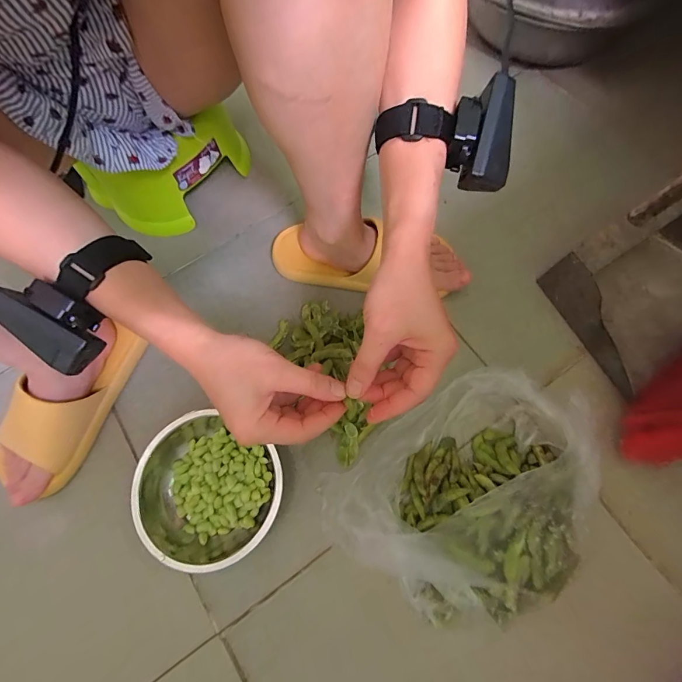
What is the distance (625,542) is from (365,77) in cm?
50.1

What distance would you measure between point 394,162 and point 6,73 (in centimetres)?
30.6

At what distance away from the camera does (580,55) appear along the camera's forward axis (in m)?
0.59

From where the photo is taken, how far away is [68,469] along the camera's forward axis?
405 millimetres

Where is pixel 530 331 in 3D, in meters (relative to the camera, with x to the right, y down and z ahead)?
(0.250, -0.013, 0.483)

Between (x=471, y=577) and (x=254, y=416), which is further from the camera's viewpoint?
(x=471, y=577)

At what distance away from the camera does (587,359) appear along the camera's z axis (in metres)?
0.44

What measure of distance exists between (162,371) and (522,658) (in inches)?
20.02

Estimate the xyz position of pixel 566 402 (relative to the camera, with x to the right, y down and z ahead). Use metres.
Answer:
(0.220, 0.060, 0.358)

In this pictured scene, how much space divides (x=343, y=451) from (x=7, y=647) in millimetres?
570

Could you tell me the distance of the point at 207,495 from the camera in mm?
393

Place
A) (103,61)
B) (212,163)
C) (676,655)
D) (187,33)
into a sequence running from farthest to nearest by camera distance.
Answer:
(212,163) > (676,655) > (103,61) > (187,33)

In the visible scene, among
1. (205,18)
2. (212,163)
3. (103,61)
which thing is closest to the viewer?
(205,18)

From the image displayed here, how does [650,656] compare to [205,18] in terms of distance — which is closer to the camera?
[205,18]

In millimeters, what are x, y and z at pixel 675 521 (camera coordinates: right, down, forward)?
(350, 189, 383)

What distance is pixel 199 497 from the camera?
399mm

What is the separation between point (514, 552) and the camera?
0.35 metres

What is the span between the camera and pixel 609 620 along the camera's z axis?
1.212ft

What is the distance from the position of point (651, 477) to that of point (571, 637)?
7.32 inches

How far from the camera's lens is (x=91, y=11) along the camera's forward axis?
0.890 feet

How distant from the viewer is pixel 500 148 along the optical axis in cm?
26.2

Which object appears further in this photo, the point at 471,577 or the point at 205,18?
the point at 471,577

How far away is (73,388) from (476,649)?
1.646 ft
